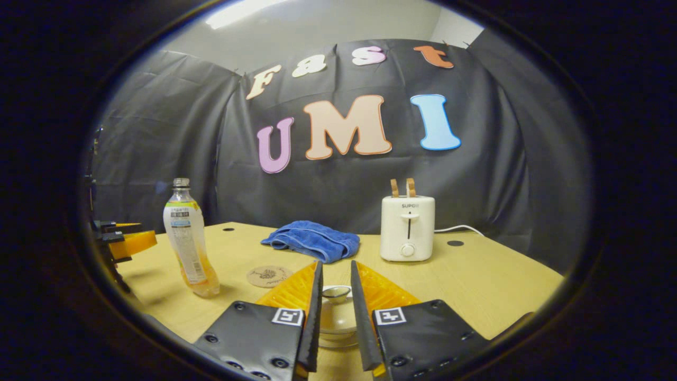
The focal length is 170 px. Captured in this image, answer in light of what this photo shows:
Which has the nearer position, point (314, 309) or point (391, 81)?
point (314, 309)

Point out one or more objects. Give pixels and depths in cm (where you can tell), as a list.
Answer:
- round coaster (268, 275): 29.7 cm
- teacup lid (336, 292)
- crumpled blue towel (313, 240): 45.4 cm
- white toaster (406, 227): 36.6 cm
- water bottle (190, 238)

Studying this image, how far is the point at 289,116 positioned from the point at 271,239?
75.9 cm

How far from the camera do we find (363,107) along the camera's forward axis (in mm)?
704

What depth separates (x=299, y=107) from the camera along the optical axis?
819 mm

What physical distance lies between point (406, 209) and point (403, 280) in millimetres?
179

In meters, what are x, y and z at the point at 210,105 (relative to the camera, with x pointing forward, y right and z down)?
(0.828, -0.983, -0.770)

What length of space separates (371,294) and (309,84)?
3.595 feet

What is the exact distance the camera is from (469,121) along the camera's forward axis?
0.533 metres

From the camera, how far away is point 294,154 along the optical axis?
845 millimetres

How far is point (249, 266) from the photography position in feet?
1.117

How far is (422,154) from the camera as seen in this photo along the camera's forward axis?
64.1 cm

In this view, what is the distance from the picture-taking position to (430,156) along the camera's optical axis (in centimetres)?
62.8

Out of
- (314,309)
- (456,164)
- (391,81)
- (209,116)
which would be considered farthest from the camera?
(209,116)

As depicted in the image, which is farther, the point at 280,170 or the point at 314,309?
the point at 280,170

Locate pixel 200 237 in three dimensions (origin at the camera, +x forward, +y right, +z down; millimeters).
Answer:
(180, -206, 73)

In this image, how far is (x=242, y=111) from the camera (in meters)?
0.987

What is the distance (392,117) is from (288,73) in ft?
2.800
